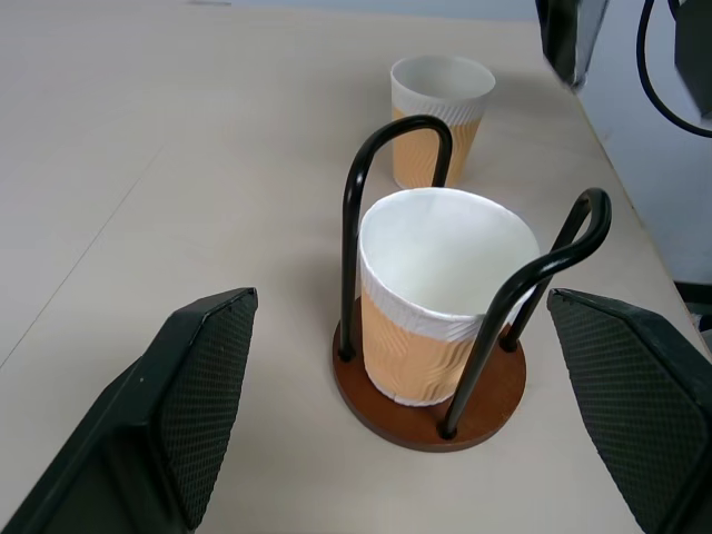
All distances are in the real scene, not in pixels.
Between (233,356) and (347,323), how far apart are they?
0.127 m

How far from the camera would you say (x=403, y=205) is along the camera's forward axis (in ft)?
0.649

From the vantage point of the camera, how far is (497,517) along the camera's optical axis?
0.643 ft

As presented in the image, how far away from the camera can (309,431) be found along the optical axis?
0.716 feet

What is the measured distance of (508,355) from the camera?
0.790 ft

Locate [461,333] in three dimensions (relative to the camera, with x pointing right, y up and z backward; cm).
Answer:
(3.9, -2.4, -16.2)

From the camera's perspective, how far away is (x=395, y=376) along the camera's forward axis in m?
0.201

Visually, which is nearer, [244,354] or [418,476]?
[244,354]

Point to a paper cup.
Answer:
[443, 293]

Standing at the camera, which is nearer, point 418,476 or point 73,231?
point 418,476

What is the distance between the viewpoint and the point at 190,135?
38.2 cm

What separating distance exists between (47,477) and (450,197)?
177mm

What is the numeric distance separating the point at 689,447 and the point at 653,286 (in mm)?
271

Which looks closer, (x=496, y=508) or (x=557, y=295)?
(x=557, y=295)

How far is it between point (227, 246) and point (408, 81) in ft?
0.582

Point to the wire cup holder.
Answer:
(431, 409)

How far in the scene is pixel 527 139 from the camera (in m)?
0.400

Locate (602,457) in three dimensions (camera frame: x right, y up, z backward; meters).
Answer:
(0.046, -0.035, -0.081)

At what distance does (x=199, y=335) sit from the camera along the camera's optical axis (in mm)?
72
